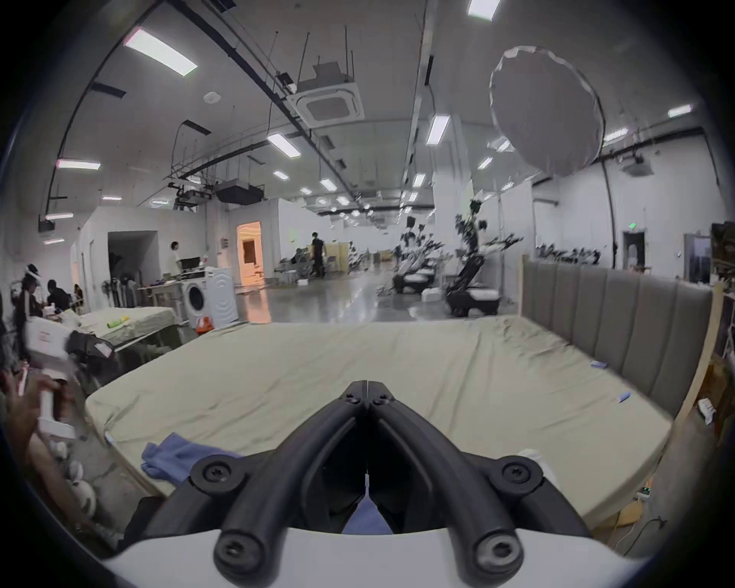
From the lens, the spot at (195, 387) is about 0.56 meters away.
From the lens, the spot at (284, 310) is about 3.65 meters away.
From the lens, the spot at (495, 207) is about 3.13 meters away.
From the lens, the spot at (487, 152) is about 6.44 meters away.
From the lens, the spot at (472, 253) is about 2.60 meters away.
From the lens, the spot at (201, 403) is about 0.48 meters away.
